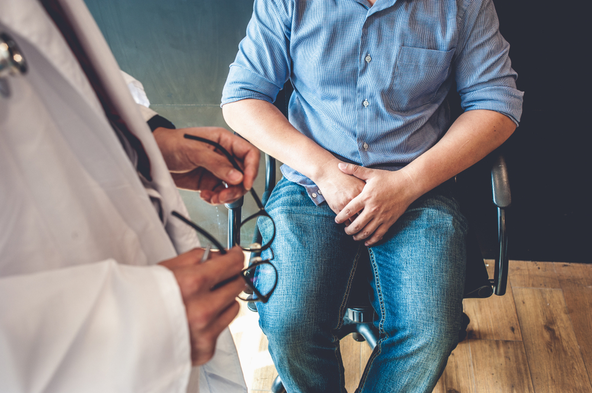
the eyeglasses distance from lens: 42 cm
